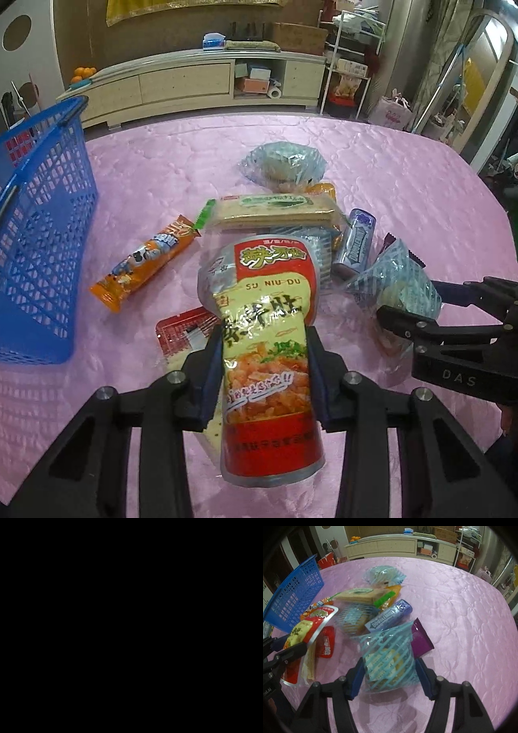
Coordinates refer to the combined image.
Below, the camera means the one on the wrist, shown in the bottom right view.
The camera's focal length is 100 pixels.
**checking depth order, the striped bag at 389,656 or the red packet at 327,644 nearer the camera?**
The striped bag

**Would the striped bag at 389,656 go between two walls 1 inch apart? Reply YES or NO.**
NO

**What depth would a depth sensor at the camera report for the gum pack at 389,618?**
5.6 inches

